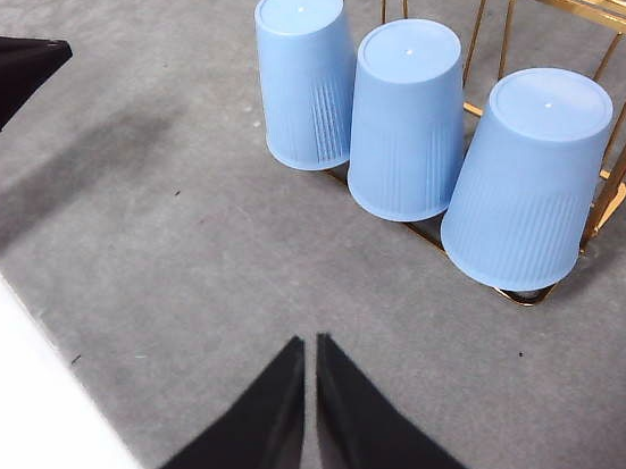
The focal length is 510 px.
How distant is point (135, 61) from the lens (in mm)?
560

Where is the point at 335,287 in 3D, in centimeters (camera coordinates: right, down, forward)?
(1.7, 3.9, 37.5)

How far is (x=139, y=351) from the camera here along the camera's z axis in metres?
0.375

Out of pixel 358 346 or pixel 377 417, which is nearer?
pixel 377 417

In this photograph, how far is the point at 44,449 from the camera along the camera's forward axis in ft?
1.141

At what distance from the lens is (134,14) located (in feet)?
2.001

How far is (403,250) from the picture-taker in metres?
0.382

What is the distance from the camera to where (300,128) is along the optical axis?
1.137ft

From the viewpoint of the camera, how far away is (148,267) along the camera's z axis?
16.26 inches

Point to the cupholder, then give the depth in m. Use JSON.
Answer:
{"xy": [617, 181], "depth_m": 0.292}

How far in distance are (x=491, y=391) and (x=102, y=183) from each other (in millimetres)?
369

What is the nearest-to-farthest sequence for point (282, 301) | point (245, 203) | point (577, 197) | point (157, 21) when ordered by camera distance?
point (577, 197) < point (282, 301) < point (245, 203) < point (157, 21)

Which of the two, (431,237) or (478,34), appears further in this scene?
(478,34)

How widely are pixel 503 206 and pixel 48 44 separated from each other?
13.79 inches

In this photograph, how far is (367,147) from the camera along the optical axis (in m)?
0.300

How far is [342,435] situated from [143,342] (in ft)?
1.068

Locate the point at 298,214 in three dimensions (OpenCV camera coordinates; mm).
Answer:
(-12, -17, 416)

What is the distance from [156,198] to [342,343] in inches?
8.50
